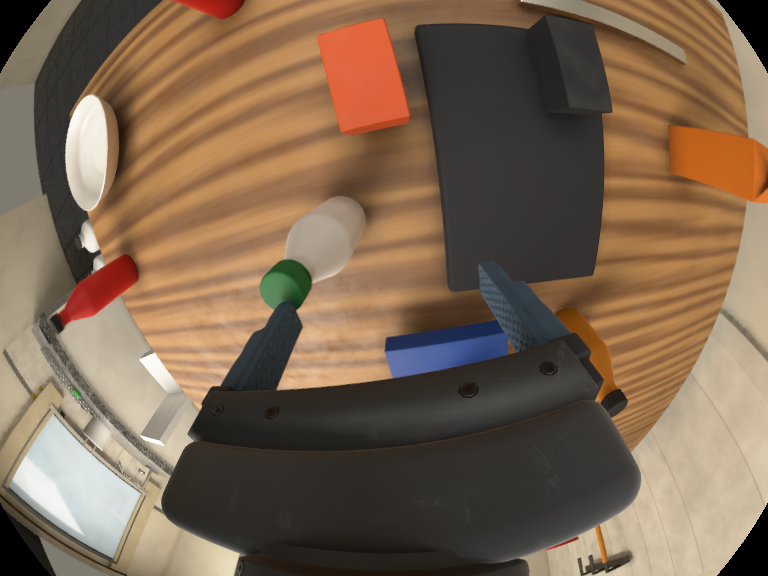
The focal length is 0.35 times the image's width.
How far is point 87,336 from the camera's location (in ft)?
3.89

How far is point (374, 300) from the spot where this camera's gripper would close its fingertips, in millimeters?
211

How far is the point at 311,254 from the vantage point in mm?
182

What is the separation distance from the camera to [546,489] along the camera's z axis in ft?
0.10

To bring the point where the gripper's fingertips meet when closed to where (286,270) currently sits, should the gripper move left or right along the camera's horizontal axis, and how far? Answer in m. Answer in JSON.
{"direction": "left", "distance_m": 0.059}

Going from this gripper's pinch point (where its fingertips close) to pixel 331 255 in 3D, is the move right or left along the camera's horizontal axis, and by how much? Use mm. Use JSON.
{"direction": "left", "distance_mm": 41}

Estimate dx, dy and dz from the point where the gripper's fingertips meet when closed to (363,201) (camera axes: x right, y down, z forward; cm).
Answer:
(-2.5, -10.6, 14.6)

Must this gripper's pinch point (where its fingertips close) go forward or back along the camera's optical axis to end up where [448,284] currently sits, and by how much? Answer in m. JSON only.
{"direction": "forward", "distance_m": 0.169}

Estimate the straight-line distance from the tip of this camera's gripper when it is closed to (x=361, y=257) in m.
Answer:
0.19

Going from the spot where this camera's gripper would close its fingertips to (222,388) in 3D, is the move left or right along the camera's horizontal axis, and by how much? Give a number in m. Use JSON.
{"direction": "left", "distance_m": 0.064}

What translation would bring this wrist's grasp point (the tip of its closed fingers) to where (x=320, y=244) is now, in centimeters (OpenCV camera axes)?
(-4.8, -3.7, 3.8)

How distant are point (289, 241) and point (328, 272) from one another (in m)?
0.04

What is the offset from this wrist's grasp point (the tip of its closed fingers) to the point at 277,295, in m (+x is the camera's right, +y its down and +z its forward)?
(-0.066, -0.001, 0.002)

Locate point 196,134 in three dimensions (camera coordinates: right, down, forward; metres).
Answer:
(-0.258, -0.211, 0.257)

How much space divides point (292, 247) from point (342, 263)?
48 mm

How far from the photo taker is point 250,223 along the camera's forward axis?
0.32 metres

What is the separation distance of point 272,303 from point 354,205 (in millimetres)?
162

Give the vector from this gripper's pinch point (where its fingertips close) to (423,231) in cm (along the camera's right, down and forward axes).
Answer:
(4.7, -7.3, 15.9)

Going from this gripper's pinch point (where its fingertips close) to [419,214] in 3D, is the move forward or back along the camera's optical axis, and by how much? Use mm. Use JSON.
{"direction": "forward", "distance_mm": 149}

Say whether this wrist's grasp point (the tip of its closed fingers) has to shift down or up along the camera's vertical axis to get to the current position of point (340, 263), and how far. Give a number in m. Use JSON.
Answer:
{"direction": "up", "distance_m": 0.025}
